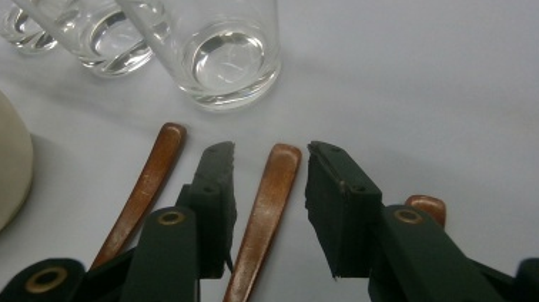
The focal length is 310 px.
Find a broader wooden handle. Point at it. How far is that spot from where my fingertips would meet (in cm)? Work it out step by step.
Where the fingertips would meet: pixel (268, 163), depth ≈ 11.2 cm
Broader wooden handle: pixel (280, 167), depth ≈ 15.3 cm
Ahead = object depth − fingertip depth = 15.3 − 11.2 = 4.1 cm
Right of the fingertips ≈ 0.9 cm
Down from the fingertips ≈ 0.4 cm
Distance = √(ahead² + right² + down²) = √(4.1² + 0.9² + 0.4²) = 4.2 cm
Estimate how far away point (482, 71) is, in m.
0.160
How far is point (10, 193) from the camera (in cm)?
15.9
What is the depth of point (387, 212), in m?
0.070
